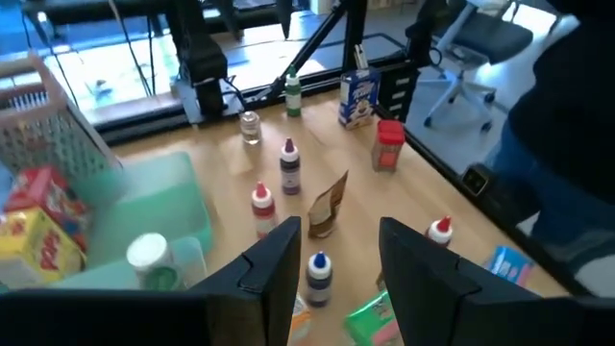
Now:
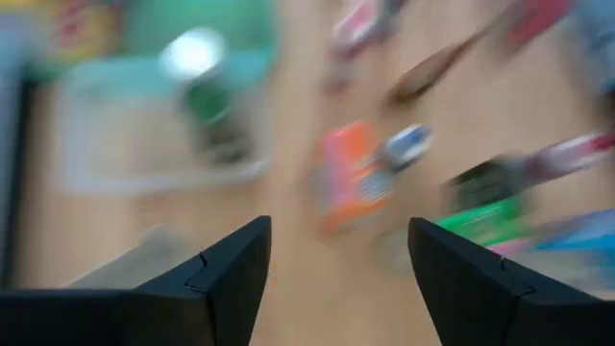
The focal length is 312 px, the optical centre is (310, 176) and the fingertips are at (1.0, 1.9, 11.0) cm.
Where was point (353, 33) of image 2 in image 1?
[263, 201]
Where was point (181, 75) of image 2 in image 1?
[139, 266]
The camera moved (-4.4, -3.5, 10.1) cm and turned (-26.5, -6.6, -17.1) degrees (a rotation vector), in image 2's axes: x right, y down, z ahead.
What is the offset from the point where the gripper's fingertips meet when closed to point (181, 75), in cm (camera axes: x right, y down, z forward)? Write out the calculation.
In image 1: (139, 266)
Lens distortion: small
Corrected for the turn = (139, 266) rotated by (26.5, 6.6, 17.1) degrees = (185, 73)
Parallax in x = 185 − 181 = 4 px, too small to triangulate
Depth by eye ≈ 26.3 cm
Right of the camera ≈ -11.0 cm
Down from the camera ≈ -8.6 cm
Offset = (right, down, depth) − fingertips = (-11.0, -8.6, 26.3) − (1.0, 1.9, 11.0) = (-12.0, -10.5, 15.3) cm
Would closing now pinch that exact spot? no
